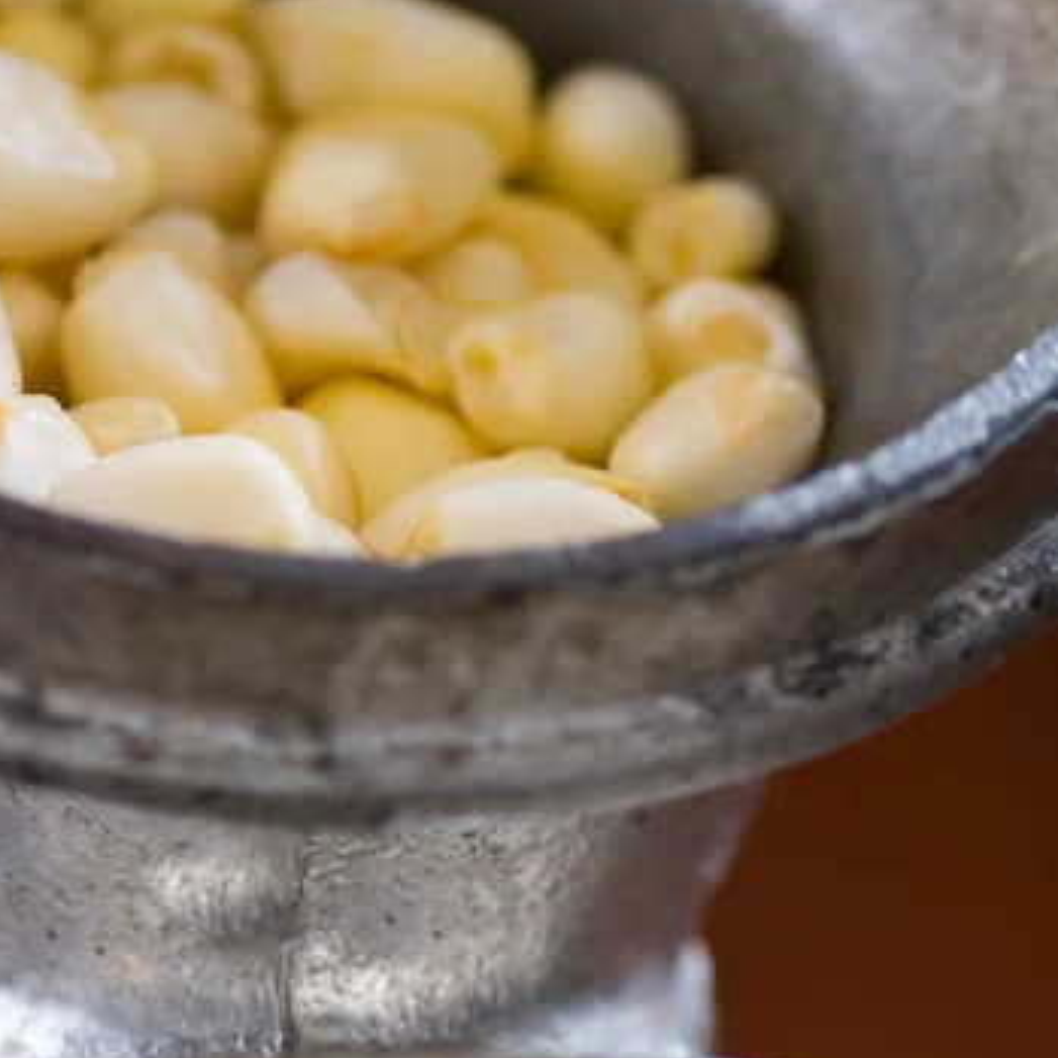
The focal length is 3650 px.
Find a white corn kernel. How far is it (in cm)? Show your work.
Position in the image: (477, 474)
Endpoints: (371, 516), (607, 471)
Apparent span = sqrt((607 - 371)^2 + (516 - 471)^2) = 240 px
True span ≈ 1.3 cm
Depth = focal length * true span / apparent span = 3650 * 1.3 / 240 = 19.8 cm
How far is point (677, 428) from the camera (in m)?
0.203
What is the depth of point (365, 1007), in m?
0.202
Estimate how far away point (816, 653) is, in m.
0.175
